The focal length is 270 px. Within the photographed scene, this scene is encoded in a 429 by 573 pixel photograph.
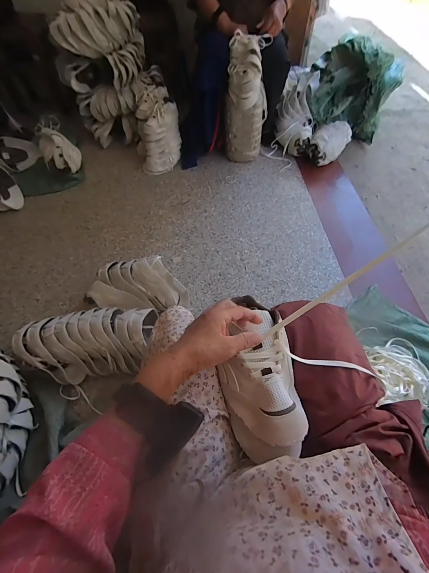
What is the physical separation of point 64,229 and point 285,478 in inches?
49.98

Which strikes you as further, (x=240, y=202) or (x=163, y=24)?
(x=163, y=24)

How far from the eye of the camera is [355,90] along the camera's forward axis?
4.630 feet

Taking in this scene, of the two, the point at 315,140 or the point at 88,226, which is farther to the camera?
the point at 315,140

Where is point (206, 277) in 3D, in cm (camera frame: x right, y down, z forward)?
(-2.9, -3.6, 102.7)

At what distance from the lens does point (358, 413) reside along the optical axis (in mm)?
372

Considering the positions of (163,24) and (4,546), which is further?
(163,24)

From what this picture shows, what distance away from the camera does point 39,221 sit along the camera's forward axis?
122.1 centimetres

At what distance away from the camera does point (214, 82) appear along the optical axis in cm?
117.9

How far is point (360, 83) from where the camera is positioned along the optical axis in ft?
4.527

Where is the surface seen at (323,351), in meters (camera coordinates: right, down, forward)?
(0.171, 0.103, 0.417)

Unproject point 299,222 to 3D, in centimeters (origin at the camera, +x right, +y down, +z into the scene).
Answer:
(37.6, -28.2, 116.8)

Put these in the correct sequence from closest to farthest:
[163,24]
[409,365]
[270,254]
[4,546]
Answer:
1. [4,546]
2. [409,365]
3. [270,254]
4. [163,24]

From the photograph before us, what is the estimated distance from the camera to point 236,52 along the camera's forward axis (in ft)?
3.623

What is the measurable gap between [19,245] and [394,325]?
149.2 centimetres

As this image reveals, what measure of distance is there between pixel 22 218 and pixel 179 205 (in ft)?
2.403

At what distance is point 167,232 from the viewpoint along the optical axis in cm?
116.5

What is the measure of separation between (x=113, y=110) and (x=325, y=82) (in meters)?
1.149

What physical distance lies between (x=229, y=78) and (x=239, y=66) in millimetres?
68

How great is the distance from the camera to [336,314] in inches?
18.69

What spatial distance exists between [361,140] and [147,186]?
120.6 centimetres

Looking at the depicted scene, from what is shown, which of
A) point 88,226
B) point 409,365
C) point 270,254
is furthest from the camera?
point 88,226

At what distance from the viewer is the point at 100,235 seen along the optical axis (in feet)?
3.833
